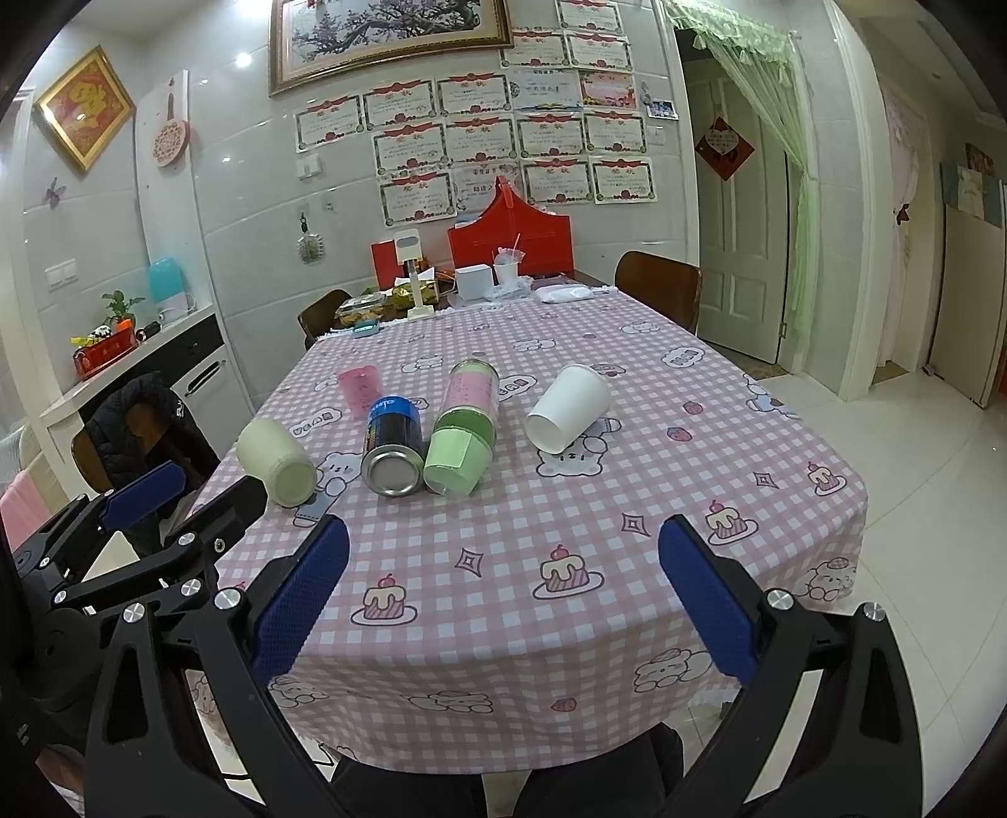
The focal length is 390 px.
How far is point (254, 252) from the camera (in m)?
1.27
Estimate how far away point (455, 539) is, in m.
0.33
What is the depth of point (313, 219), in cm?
126.4
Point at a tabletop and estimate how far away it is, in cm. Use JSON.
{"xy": [629, 528], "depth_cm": 31.4}
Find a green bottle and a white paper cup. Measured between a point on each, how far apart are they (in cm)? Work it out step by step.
Green bottle: pixel (465, 426), depth ~ 40.5 cm
White paper cup: pixel (568, 407), depth ~ 40.5 cm
Gap in the image plane ~ 11.0 cm
Depth gap = 40.5 - 40.5 = 0.0 cm
Distance = sqrt(gap in the image plane**2 + depth gap**2) = sqrt(11.0**2 + 0.0**2) = 11.0 cm
